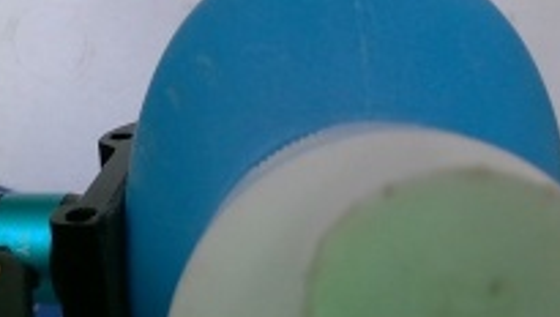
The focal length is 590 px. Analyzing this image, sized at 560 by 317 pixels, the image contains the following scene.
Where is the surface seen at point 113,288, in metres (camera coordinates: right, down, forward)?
(-0.024, 0.019, 0.086)

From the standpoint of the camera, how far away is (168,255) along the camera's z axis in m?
0.083

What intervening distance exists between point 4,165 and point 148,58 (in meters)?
0.121

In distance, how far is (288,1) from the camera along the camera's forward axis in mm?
88

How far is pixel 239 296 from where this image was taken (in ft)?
0.201

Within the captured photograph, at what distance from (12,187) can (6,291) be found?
0.349 metres

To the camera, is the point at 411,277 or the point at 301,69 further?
the point at 301,69

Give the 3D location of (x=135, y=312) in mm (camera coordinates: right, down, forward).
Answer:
(-22, 23, 88)

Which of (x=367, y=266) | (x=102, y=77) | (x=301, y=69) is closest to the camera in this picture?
(x=367, y=266)

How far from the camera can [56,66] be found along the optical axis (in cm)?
37.8

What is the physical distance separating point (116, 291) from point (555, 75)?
339 millimetres

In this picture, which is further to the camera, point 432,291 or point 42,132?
point 42,132

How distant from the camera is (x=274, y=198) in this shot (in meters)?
0.063

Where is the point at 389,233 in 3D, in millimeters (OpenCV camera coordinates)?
(11, 7, 59)

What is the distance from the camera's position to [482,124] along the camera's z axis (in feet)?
0.268

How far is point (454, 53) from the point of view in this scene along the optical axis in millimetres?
85

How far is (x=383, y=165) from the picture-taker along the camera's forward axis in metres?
0.061

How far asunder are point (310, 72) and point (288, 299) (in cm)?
3.4

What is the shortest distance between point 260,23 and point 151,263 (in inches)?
1.50

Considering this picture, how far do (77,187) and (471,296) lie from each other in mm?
360

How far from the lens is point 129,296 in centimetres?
9.0

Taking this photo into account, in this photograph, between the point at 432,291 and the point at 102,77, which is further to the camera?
the point at 102,77

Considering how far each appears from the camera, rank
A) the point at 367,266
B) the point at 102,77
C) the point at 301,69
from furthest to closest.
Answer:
the point at 102,77 → the point at 301,69 → the point at 367,266
